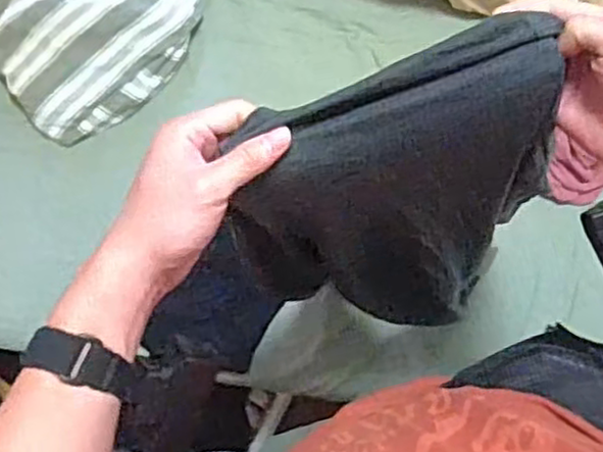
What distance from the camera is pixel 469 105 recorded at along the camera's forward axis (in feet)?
1.50

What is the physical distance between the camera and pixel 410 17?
126.8cm

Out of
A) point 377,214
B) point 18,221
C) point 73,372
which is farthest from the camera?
point 18,221

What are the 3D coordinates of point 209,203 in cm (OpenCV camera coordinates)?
(-5.4, -1.5, 45.1)

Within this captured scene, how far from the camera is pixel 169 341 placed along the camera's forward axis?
3.591ft

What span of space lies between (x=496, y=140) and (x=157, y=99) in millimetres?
879

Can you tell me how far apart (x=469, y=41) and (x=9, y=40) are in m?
1.02

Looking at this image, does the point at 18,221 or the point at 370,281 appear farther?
the point at 18,221

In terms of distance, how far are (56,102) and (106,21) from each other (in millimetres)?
158

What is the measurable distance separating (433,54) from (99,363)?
0.890ft

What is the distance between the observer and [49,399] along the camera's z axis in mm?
431

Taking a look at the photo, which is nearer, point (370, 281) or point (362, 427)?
point (362, 427)

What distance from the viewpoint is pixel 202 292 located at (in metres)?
1.08

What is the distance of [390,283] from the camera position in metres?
0.72

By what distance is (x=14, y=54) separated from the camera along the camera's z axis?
124.7cm

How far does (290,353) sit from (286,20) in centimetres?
60.8

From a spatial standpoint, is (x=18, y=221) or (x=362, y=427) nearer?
(x=362, y=427)

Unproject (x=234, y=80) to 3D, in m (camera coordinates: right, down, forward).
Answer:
(-0.116, -0.261, 1.276)

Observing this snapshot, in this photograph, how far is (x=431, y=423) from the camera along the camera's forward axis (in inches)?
17.80

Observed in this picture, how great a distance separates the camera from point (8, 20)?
4.053ft

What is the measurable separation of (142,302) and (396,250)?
273 millimetres

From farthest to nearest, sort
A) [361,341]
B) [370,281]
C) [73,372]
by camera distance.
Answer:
[361,341] → [370,281] → [73,372]

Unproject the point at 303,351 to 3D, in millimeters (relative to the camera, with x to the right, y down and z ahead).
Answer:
(8, 190, 1128)
